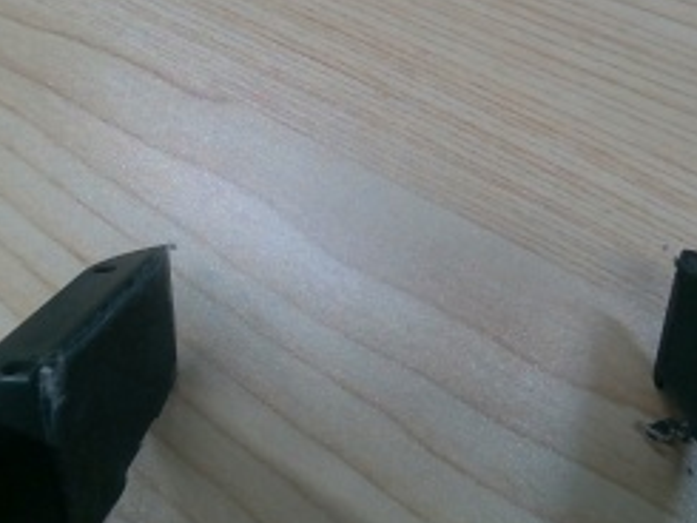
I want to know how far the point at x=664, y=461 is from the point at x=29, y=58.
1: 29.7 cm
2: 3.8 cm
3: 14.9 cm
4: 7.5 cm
3

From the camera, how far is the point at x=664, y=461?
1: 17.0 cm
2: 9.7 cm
2

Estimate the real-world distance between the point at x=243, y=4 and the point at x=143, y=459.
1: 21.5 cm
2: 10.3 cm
2

